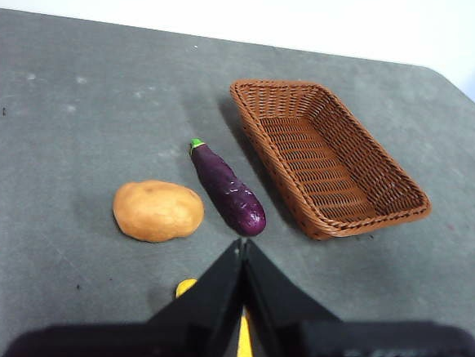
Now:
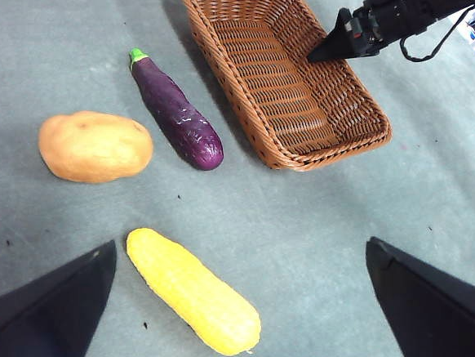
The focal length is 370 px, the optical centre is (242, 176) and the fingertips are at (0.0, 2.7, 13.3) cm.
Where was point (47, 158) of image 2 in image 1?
[118, 215]
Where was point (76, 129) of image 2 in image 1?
[143, 192]
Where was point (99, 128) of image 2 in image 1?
[161, 192]
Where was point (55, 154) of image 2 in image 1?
[124, 212]
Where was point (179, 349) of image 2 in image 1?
out of view
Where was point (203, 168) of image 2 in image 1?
[247, 234]
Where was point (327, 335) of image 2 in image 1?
out of view
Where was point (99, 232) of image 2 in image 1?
[153, 284]
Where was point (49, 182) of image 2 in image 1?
[117, 239]
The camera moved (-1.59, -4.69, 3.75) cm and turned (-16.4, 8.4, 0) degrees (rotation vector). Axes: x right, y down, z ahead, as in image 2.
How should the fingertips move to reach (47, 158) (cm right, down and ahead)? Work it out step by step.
Same point in image 1: (118, 215)
Lens distortion: small
Corrected for the turn = (118, 215) rotated by (16.4, -8.4, 0) degrees = (52, 107)
Shift in y = 107 - 158 = -51 px
Pixels from centre = 107 - 176 = -69 px
Depth = (focal length * move down - pixels from centre * move ahead) / shift = (370 * (-4.69) - (-69) * 3.75) / (-51) = (-1735.3 - (-258.75)) / (-51) = -1476.55 / (-51) = 29.0 cm
Right of the camera = (x - centre x) * depth / focal length = (47 - 242) * 29.0 / 370 = -15.3 cm
Down from the camera = (y - centre y) * depth / focal length = (158 - 176) * 29.0 / 370 = -1.4 cm
From the fingertips = (right, down, depth) - fingertips = (-15.3, -1.4, 29.0) - (0.0, 2.7, 13.3) = (-15.3, -4.1, 15.7) cm
Between the fingers? no
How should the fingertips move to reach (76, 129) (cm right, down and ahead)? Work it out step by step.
Same point in image 1: (143, 192)
Lens distortion: small
Corrected for the turn = (143, 192) rotated by (16.4, -8.4, 0) degrees = (78, 82)
Shift in y = 82 - 129 = -47 px
Pixels from centre = 82 - 176 = -94 px
Depth = (focal length * move down - pixels from centre * move ahead) / shift = (370 * (-4.69) - (-94) * 3.75) / (-47) = (-1735.3 - (-352.5)) / (-47) = -1382.8 / (-47) = 29.4 cm
Right of the camera = (x - centre x) * depth / focal length = (76 - 242) * 29.4 / 370 = -13.2 cm
Down from the camera = (y - centre y) * depth / focal length = (129 - 176) * 29.4 / 370 = -3.7 cm
From the fingertips = (right, down, depth) - fingertips = (-13.2, -3.7, 29.4) - (0.0, 2.7, 13.3) = (-13.2, -6.4, 16.1) cm
Between the fingers? no
